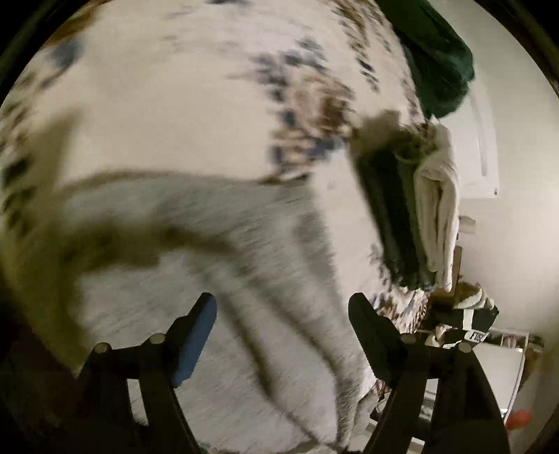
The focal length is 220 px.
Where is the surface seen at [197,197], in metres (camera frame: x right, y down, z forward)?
(-0.074, -0.035, 0.182)

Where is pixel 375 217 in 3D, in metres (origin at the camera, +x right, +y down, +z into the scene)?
(0.181, -0.033, 0.356)

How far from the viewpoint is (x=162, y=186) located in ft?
0.54

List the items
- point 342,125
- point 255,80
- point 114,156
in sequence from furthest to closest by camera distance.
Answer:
point 342,125 → point 255,80 → point 114,156

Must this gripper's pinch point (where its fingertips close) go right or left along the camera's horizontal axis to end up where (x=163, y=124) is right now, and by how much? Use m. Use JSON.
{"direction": "left", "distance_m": 0.109}

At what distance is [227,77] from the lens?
17.8cm

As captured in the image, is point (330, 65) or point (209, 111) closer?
point (209, 111)

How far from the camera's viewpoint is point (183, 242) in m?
0.17

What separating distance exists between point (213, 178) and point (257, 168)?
2.02 inches

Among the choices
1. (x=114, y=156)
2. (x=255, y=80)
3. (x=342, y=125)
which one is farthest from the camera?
(x=342, y=125)

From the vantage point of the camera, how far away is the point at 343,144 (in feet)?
0.97

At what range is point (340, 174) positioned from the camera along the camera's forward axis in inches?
11.70

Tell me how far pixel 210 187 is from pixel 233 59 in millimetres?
158

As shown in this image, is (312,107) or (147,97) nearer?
(147,97)

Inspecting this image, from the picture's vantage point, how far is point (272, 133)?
0.730ft

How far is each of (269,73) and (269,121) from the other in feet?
0.23

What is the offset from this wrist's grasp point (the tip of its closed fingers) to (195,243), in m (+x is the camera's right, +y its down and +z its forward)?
(-0.074, -0.027, 0.050)

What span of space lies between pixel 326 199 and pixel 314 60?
0.23m

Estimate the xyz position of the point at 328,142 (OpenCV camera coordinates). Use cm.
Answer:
(7.5, -13.5, 27.7)

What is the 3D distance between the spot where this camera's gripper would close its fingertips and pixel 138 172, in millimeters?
159

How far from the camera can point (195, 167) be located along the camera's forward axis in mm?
185

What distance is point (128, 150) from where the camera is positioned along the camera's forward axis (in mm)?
147

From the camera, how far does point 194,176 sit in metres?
0.18

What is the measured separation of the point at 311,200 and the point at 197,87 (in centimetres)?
19.4

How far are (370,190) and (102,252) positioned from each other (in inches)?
15.25

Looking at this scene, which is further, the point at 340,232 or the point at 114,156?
the point at 340,232

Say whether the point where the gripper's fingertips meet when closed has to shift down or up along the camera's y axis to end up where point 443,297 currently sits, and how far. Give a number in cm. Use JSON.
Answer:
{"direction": "down", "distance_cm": 48.0}
